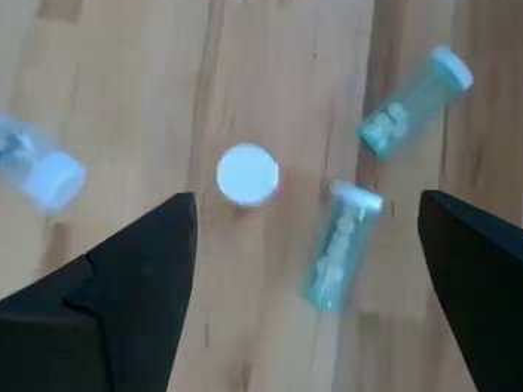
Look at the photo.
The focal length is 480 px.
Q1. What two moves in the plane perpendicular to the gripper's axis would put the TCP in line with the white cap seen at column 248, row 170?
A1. left by 2.0 cm, down by 3.8 cm

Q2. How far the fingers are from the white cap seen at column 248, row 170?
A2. roughly 10.9 cm

